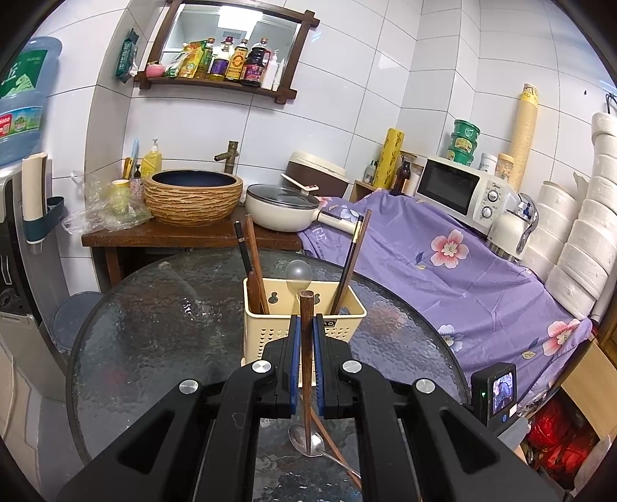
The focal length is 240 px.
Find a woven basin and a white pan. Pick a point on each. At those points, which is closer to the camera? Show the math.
Woven basin: at (193, 197), depth ~ 64.6 cm
White pan: at (282, 209), depth ~ 77.8 cm
Compare the depths: 64.6 < 77.8
Closer to the camera: woven basin
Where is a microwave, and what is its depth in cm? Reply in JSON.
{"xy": [459, 189], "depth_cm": 85.1}
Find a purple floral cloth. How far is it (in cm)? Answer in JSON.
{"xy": [444, 263], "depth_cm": 80.0}
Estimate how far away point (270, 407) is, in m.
0.066
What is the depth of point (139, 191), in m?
0.719
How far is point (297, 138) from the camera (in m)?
1.095
